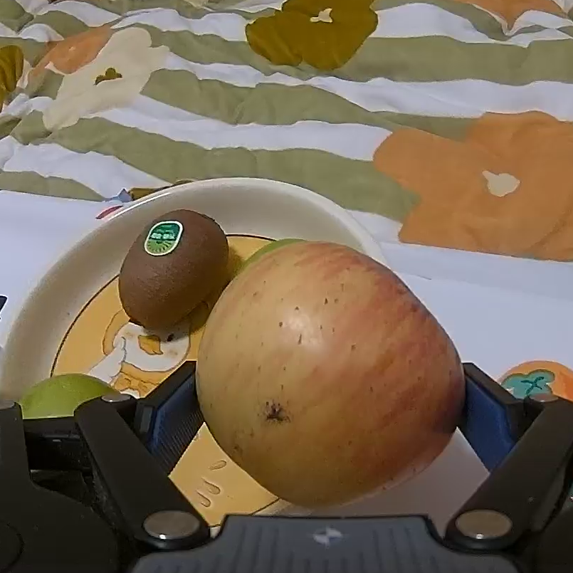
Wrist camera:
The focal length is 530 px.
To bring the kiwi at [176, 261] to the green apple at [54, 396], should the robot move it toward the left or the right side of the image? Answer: Left.
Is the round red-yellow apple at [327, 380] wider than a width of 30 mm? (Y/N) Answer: Y.
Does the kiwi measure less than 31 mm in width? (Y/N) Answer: N.
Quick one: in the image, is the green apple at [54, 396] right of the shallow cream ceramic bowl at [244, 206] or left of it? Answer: Left.
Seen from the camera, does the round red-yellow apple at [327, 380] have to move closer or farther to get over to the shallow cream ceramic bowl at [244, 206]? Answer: Farther.
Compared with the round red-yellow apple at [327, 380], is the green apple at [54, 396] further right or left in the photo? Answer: Left.
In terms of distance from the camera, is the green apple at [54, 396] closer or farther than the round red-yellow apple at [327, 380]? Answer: Farther.
